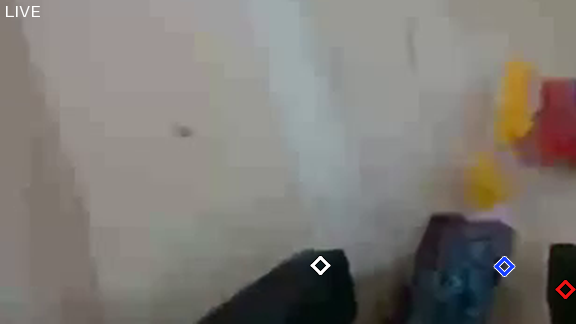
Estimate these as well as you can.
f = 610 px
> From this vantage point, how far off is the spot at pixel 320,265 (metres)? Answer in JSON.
{"result_m": 0.096}
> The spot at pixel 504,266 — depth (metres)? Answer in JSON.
{"result_m": 0.104}
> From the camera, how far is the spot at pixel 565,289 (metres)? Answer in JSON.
{"result_m": 0.090}
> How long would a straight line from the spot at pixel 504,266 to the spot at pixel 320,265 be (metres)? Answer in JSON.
{"result_m": 0.034}
